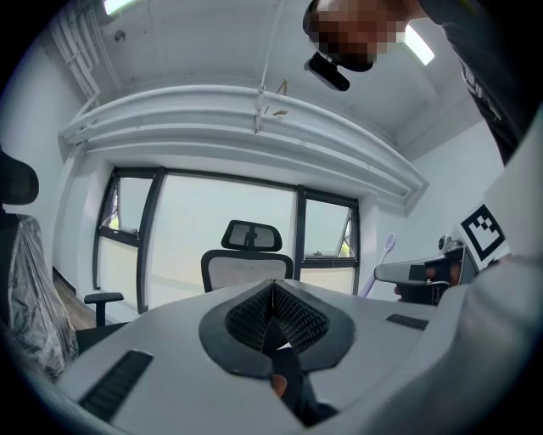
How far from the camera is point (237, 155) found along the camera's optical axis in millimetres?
1144

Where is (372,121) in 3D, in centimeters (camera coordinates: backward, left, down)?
(-166.6, -185.7, -174.4)

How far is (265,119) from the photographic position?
2.931ft

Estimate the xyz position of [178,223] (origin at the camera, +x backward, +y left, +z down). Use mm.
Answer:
(-1213, 1023, 83)

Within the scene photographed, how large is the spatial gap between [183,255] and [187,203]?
56.9 cm

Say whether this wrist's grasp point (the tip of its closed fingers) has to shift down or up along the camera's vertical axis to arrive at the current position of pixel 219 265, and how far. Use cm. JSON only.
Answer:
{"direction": "down", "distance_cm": 20.0}

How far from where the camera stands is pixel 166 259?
1.109 meters

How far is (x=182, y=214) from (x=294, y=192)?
1323mm

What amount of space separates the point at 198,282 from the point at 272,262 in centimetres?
96.0

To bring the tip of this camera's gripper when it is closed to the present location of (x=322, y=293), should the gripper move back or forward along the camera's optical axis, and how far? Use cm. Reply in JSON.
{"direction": "back", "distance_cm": 3.3}

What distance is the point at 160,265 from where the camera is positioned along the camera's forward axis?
1.079 metres

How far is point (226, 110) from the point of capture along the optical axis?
2.668ft

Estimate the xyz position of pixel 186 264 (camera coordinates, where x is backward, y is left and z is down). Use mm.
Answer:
(-1151, 906, 510)

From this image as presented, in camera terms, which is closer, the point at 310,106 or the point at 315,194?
the point at 310,106

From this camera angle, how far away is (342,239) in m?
1.684

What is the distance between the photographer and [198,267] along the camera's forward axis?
1177 millimetres

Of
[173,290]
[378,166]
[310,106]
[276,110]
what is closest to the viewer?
[310,106]

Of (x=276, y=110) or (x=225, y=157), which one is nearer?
(x=276, y=110)

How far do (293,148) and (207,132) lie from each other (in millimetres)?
880

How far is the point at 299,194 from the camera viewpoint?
148.0 cm

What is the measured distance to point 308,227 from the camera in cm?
154.7

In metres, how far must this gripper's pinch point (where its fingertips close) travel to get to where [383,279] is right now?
0.165

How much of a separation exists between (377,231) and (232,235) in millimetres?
1659

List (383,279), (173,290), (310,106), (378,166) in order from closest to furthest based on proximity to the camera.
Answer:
(383,279)
(310,106)
(173,290)
(378,166)

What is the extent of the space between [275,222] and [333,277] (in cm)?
101.3

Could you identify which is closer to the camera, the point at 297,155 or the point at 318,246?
the point at 297,155

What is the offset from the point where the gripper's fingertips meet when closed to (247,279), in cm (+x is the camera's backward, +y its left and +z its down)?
(-53.1, 14.2, 29.0)
